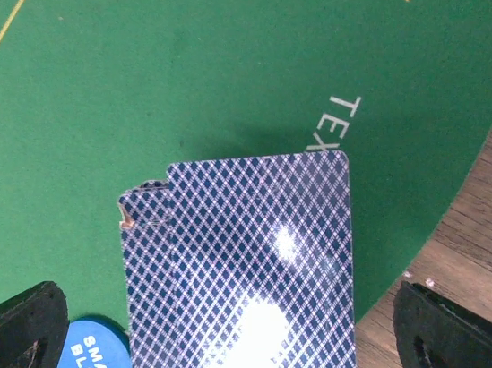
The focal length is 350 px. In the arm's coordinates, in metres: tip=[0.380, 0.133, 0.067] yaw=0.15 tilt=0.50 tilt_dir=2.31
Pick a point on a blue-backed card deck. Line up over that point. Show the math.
Blue-backed card deck: at (237, 245)
Going straight down, the gripper lands at: (244, 287)
Offset right in the image ≈ -0.002 m
Offset up in the image ≈ 0.013 m
Image right, in the arm's axes = (cos(yaw), sin(yaw)) = (cos(0.15), sin(0.15)) = (0.989, 0.149)
Image up, in the arm's axes = (-sin(yaw), cos(yaw)) = (-0.149, 0.989)
Move = offset right × image right + offset up × image up = -0.002 × (0.989, 0.149) + 0.013 × (-0.149, 0.989) = (-0.004, 0.013) m
Goal = tip + move = (0.380, 0.133) + (-0.004, 0.013) = (0.376, 0.146) m
Length of the move = √((-0.004)² + 0.013²) = 0.014 m
Lined up before the move (within 0.02 m)? 0.014 < 0.02, so yes
